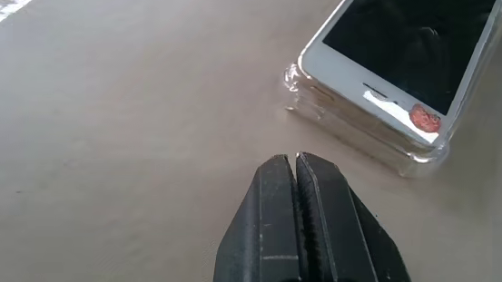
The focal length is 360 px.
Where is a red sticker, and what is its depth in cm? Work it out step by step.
Location: (428, 121)
Opposite edges: (411, 111), (438, 129)
Apparent size = sqrt((438 - 411)^2 + (129 - 111)^2) = 32 px
Real size: about 1.0 cm
Distance from the camera = focal length * real size / apparent size = 360 * 1.0 / 32 = 11.2 cm
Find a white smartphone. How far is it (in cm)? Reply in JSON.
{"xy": [383, 58], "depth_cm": 12.5}
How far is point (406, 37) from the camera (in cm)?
13.2
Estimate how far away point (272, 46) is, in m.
0.144
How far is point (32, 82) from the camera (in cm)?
12.4
